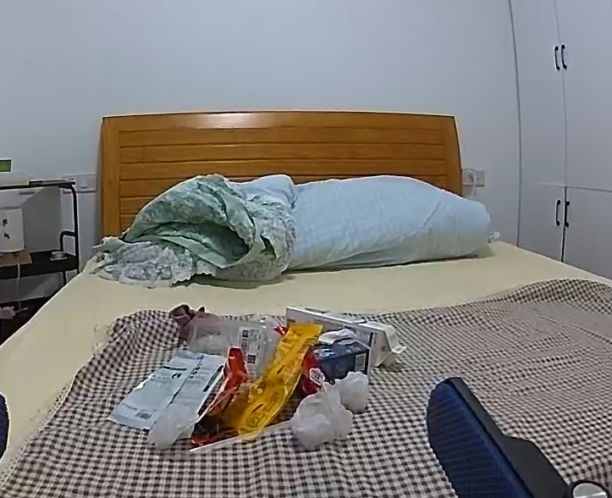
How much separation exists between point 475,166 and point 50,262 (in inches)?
86.34

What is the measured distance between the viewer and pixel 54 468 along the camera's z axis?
0.53 meters

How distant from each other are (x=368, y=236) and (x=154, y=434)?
1.31m

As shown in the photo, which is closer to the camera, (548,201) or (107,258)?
(107,258)

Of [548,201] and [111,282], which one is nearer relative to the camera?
[111,282]

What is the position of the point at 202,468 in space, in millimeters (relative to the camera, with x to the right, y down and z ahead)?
(-115, 262, 575)

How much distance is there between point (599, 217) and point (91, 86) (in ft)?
8.02

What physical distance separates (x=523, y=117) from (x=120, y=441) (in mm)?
2723

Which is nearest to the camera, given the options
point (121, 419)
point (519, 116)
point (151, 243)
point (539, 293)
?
point (121, 419)

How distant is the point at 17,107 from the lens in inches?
85.43

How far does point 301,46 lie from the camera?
96.22 inches

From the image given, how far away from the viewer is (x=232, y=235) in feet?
5.15

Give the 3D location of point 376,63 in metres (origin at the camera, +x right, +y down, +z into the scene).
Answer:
(0.380, -0.934, 2.532)

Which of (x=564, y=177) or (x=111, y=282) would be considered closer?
(x=111, y=282)

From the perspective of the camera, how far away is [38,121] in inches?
86.86

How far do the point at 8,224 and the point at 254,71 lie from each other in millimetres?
1341

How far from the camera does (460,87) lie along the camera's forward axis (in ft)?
8.67

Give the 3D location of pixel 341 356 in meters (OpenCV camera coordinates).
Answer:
(0.058, 0.167, 0.809)

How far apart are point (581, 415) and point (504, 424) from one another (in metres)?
0.14

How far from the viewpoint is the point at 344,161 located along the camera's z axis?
2.48 meters

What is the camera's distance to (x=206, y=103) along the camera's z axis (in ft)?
7.83

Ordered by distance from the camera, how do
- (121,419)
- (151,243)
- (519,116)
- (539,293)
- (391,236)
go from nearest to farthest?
(121,419)
(539,293)
(151,243)
(391,236)
(519,116)

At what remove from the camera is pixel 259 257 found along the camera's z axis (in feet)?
5.14
